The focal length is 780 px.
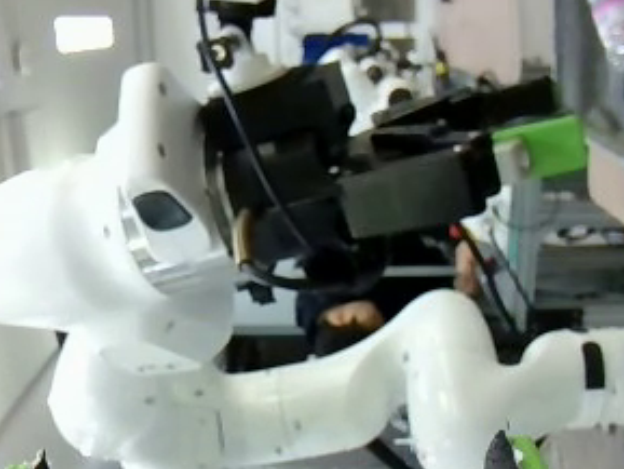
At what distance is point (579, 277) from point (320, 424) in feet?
5.352

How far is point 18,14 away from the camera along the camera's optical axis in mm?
3318

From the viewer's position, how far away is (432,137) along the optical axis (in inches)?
13.54

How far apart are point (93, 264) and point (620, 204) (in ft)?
2.213

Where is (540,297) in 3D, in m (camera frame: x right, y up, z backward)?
(0.630, -0.167, -2.110)

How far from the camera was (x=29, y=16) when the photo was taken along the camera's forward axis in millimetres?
3443

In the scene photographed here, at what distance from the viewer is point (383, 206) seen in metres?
0.331

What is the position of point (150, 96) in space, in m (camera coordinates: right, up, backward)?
(-0.069, 0.060, -0.334)

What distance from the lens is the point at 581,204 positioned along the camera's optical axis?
76.85 inches

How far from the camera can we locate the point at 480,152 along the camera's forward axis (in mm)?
319

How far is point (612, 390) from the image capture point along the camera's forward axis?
0.829 metres

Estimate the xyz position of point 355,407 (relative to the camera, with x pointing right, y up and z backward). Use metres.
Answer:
(0.048, -0.184, -0.836)

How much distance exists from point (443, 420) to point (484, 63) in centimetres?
141.6

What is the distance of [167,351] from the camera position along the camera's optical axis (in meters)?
0.422

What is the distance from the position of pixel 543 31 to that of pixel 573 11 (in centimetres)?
117.0

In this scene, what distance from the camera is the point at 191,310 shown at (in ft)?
1.321

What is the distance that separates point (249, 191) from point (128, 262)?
0.072 m
